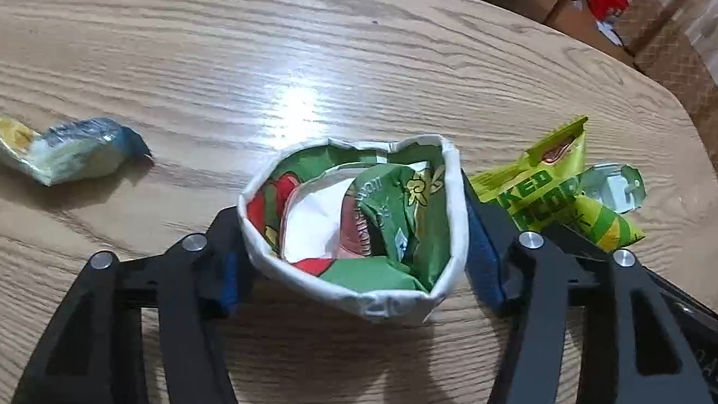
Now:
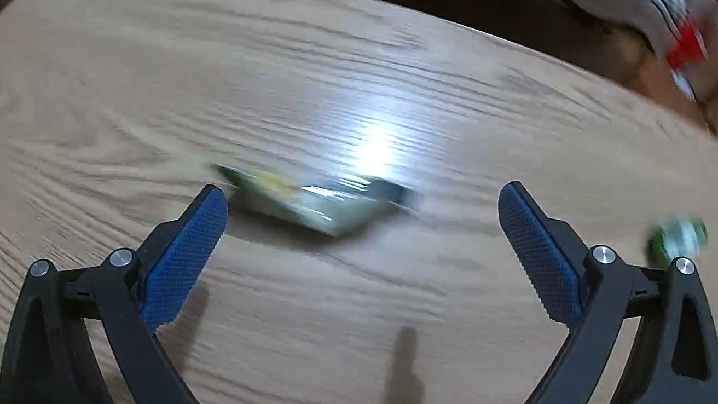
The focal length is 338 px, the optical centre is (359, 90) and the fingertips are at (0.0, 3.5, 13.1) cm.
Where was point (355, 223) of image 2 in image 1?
[72, 172]
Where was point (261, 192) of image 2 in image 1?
out of view
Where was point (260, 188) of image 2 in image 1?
out of view
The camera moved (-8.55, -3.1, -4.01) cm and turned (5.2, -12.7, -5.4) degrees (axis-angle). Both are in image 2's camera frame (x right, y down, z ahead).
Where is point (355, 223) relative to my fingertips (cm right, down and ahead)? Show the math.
Same point in image 1: (72, 172)
Lens distortion: too large to triangulate
Estimated depth ≈ 15.8 cm
Right of the camera ≈ -0.2 cm
Down from the camera ≈ 6.6 cm
Offset = (right, down, depth) - fingertips = (-0.2, 6.6, 15.8) - (0.0, 3.5, 13.1) = (-0.2, 3.1, 2.7) cm
Between the fingers? no
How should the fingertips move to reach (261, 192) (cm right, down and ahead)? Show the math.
Same point in image 1: out of view, so can't triangulate
Estimated depth ≈ 14.5 cm
Right of the camera ≈ -4.5 cm
Down from the camera ≈ 4.7 cm
Offset = (right, down, depth) - fingertips = (-4.5, 4.7, 14.5) - (0.0, 3.5, 13.1) = (-4.5, 1.2, 1.4) cm
Between the fingers? maybe
